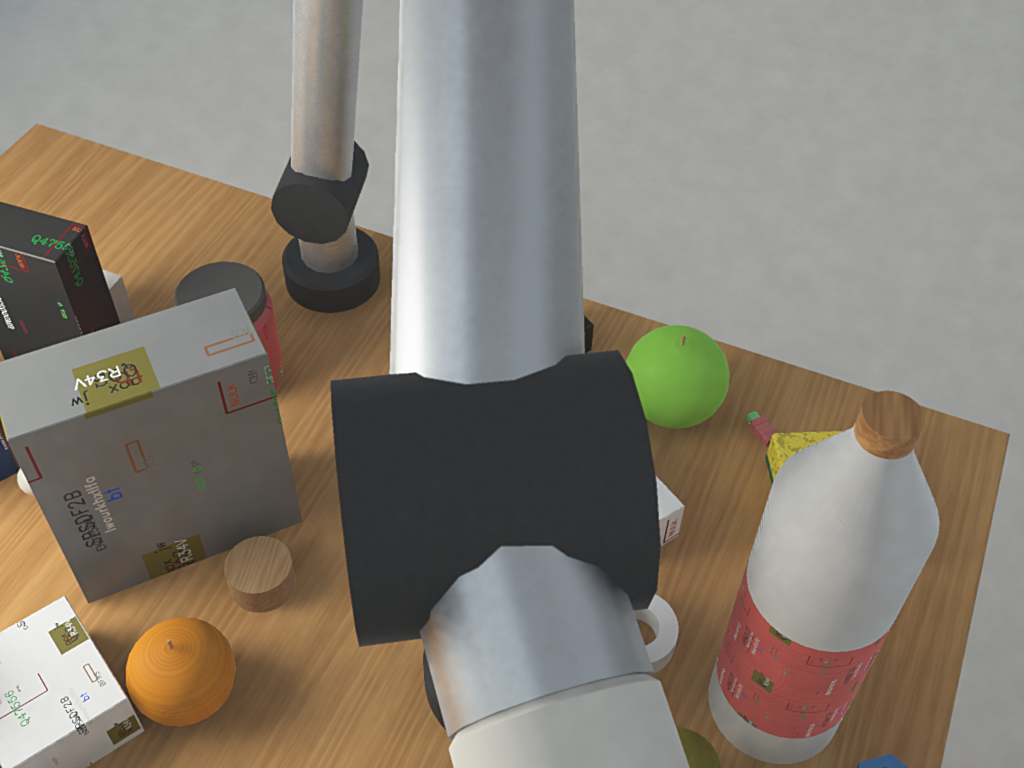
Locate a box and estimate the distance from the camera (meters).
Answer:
(152, 442), 0.762 meters

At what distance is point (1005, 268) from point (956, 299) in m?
0.139

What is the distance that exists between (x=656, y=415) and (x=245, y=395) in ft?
1.062

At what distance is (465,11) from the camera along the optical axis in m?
0.414

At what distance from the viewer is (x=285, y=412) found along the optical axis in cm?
96.6

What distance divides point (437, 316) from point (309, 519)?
0.550 m

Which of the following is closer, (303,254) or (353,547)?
(353,547)

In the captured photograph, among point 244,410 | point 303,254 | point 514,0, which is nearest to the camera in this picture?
point 514,0

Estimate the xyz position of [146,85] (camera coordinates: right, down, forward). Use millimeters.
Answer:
(-776, -634, 2546)

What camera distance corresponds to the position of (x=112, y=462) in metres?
0.759

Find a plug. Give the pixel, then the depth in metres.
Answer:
[760, 428], 0.952 metres

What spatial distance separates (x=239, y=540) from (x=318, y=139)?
30.6cm

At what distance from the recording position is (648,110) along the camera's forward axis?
2.522 meters

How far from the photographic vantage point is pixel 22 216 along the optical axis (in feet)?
2.806

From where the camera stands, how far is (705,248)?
225.4cm

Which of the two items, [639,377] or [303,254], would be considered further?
[303,254]

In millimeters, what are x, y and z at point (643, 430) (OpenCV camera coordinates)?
(39, 14, 356)

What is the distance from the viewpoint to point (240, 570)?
840 mm

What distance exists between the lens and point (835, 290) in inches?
86.16
